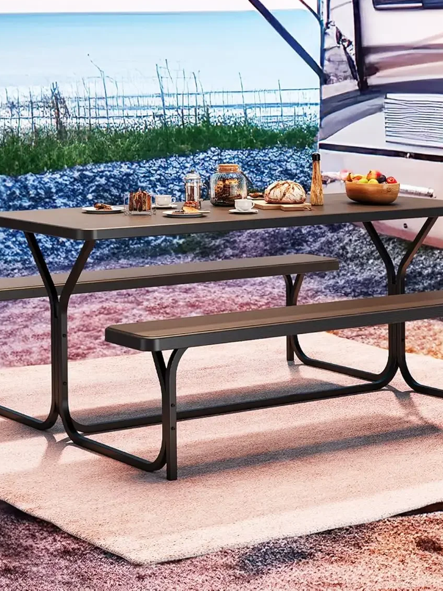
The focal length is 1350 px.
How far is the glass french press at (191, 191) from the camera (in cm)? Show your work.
Endpoints: (193, 171), (191, 209)
Actual span ≈ 13.7 cm
Apparent span = √((193 − 191)² + (209 − 171)²) = 38 px
Distance from the camera = focal length × actual span ÷ apparent span = 1350 × 13.7 ÷ 38 = 486.7 cm
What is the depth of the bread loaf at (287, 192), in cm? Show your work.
Endpoints: (264, 193), (306, 193)
Actual span ≈ 15.0 cm
Apparent span = 306 − 264 = 42 px
Distance from the camera = focal length × actual span ÷ apparent span = 1350 × 15.0 ÷ 42 = 482.1 cm
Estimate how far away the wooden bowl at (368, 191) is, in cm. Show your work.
Endpoints: (345, 191), (399, 193)
Actual span ≈ 20.0 cm
Apparent span = √((399 − 345)² + (193 − 191)²) = 54 px
Distance from the camera = focal length × actual span ÷ apparent span = 1350 × 20.0 ÷ 54 = 500.0 cm
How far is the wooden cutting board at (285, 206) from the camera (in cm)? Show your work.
Endpoints: (253, 204), (310, 207)
Actual span ≈ 20.3 cm
Apparent span = √((310 − 253)² + (207 − 204)²) = 57 px
Distance from the camera = focal length × actual span ÷ apparent span = 1350 × 20.3 ÷ 57 = 480.8 cm
